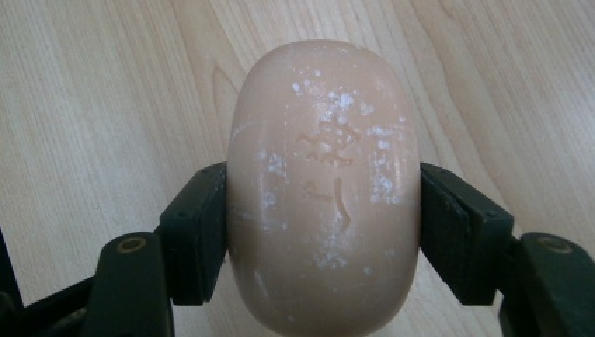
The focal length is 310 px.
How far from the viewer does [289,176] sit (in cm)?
7.4

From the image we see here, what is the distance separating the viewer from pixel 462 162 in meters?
0.156

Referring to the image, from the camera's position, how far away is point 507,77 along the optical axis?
16.2 centimetres

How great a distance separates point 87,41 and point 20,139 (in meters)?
0.061

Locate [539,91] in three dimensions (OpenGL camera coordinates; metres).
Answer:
(0.129, 0.041, -0.161)

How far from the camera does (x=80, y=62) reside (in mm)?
160

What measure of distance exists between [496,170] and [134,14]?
8.18 inches

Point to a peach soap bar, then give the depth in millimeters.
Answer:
(323, 190), 73 millimeters

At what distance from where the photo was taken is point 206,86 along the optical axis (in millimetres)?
159

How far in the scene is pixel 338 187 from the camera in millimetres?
73

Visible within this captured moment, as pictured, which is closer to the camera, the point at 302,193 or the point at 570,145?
the point at 302,193

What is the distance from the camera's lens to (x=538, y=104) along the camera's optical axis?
16.0cm

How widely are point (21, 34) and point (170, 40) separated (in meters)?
0.079

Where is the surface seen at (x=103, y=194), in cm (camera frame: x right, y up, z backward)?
(-9.8, -1.3, -15.3)

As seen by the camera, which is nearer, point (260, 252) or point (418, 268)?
point (260, 252)

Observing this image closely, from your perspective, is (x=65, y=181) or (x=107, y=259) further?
(x=65, y=181)

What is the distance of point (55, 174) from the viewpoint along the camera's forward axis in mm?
153

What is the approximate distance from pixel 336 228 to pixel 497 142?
0.131m
